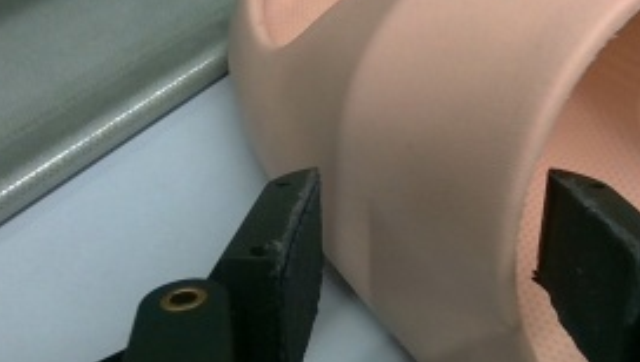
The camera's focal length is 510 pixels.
Is pixel x=243, y=200 more remote from the camera than pixel x=147, y=59? Write 1 for yes and 0 for no.
Answer:
0
I need the depth offset of pixel x=109, y=1 relative to pixel x=584, y=280, please. Answer in meters. Reply in plain English.
Answer:
Depth difference is 0.130 m.
How far do you reckon the strap at pixel x=443, y=69 is from pixel x=60, y=210 (meters)? Reply in plain English.
Answer:
About 0.130 m.
Does the strap at pixel x=443, y=69 lie beyond 0.13 m of the camera? Write 1 for yes and 0 for no.
Answer:
0
what is distance of pixel x=603, y=311 to the camera
Answer in meters. Reply in plain English.
Answer:
The depth is 0.073 m.
Camera distance of pixel x=60, y=210 (meters)? Reply in plain English.
Answer:
That's 0.165 m.
